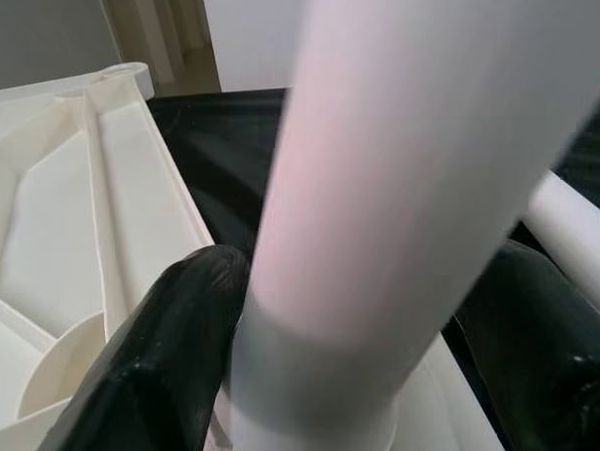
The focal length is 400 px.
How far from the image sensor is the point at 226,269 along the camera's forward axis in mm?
76

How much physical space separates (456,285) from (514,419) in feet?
0.077

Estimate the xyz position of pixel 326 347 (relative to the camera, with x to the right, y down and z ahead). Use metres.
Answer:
(0.004, 0.019, 0.063)

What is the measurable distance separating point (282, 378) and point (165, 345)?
2.2 centimetres

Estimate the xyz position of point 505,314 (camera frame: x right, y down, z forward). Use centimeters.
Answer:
(3.4, 1.5, 6.5)

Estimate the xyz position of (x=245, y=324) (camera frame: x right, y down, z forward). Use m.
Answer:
(-0.010, 0.018, 0.072)

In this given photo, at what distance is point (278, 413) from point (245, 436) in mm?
11

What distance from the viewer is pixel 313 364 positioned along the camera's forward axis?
0.066 m

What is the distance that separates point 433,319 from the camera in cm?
6.6

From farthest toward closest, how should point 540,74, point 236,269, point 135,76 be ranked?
point 135,76 > point 236,269 > point 540,74

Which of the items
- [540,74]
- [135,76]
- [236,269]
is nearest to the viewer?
[540,74]

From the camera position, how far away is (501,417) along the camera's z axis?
0.216 ft

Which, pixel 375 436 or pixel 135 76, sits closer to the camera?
pixel 375 436

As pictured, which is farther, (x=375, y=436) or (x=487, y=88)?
(x=375, y=436)

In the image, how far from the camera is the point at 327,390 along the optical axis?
69mm

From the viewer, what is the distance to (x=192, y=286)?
0.225 feet

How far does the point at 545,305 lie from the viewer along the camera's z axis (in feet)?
0.203

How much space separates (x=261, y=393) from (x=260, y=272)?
0.078 ft

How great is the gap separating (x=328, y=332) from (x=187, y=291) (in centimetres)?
2.4

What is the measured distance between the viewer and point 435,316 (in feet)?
0.215

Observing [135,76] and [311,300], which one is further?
[135,76]

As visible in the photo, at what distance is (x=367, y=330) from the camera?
6.1cm
